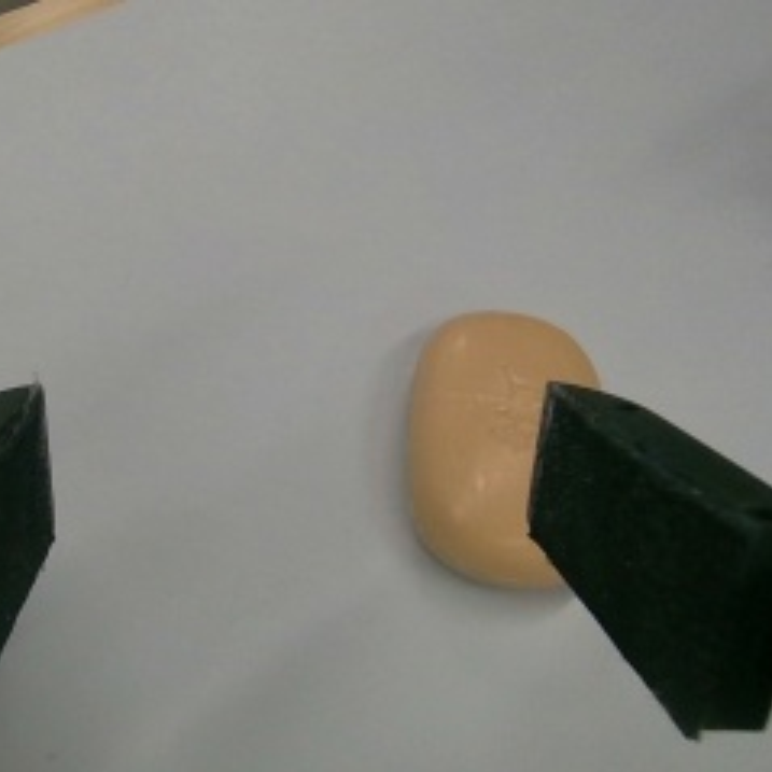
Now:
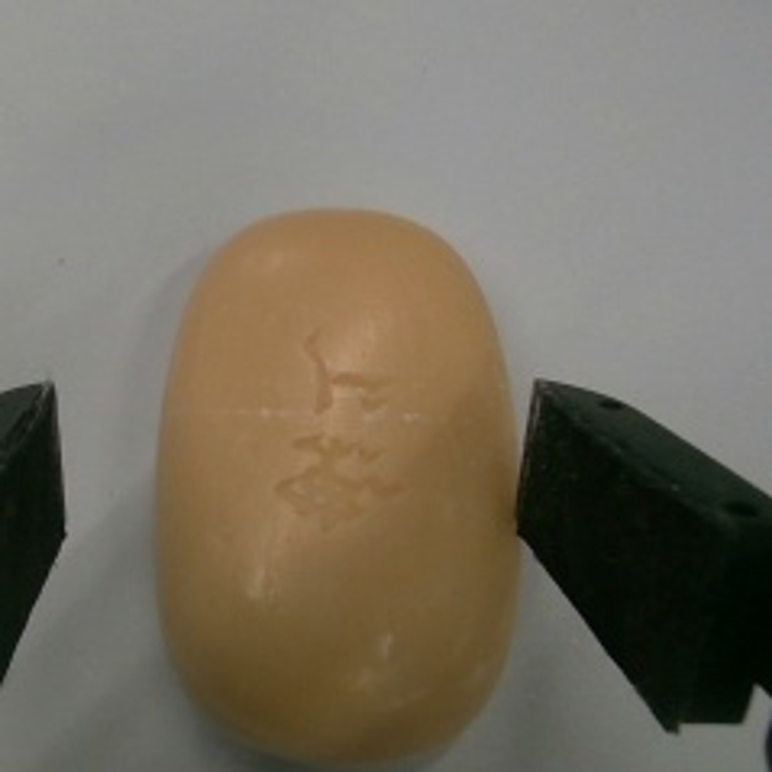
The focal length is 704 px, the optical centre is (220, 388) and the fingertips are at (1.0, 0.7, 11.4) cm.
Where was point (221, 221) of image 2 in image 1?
[430, 315]
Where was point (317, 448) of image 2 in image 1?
[508, 416]
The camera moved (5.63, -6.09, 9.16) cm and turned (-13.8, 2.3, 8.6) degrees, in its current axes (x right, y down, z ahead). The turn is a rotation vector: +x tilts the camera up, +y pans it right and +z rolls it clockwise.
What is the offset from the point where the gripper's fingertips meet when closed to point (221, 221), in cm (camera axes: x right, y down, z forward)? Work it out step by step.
Match in image 1: (430, 315)
Lens distortion: small
Without the rotation = (430, 315) rotated by (13.8, -2.3, -8.6) degrees = (384, 107)
Disparity in x = 384 − 221 = 163 px
Pixels from centre = 384 − 220 = 164 px
Depth = (focal length × move right − pixels from centre × move ahead) / disparity = (704 × 5.63 − 164 × 9.16) / 163 = (3963.52 − 1502.24) / 163 = 2461.28 / 163 = 15.1 cm
Right of the camera = (x − centre x) × depth / focal length = (221 − 220) × 15.1 / 704 = 0.0 cm
Down from the camera = (y − centre y) × depth / focal length = (221 − 388) × 15.1 / 704 = -3.6 cm
From the fingertips = (right, down, depth) − fingertips = (0.0, -3.6, 15.1) − (1.0, 0.7, 11.4) = (-1.0, -4.3, 3.7) cm
If I closed now, would that point be between the fingertips? no
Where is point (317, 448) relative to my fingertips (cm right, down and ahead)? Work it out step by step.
Match in image 1: (508, 416)
Lens distortion: small
Without the rotation = (508, 416) rotated by (13.8, -2.3, -8.6) degrees = (471, 204)
Disparity in y = 204 − 448 = -244 px
Pixels from centre = 204 − 388 = -184 px
Depth = (focal length × move down − pixels from centre × move ahead) / disparity = (704 × (-6.09) − (-184) × 9.16) / (-244) = (-4287.36 − (-1685.44)) / (-244) = -2601.92 / (-244) = 10.7 cm
Right of the camera = (x − centre x) × depth / focal length = (317 − 220) × 10.7 / 704 = 1.5 cm
Down from the camera = (y − centre y) × depth / focal length = (448 − 388) × 10.7 / 704 = 0.9 cm
From the fingertips = (right, down, depth) − fingertips = (1.5, 0.9, 10.7) − (1.0, 0.7, 11.4) = (0.5, 0.2, -0.7) cm
If I closed now, would that point be between the fingertips? yes
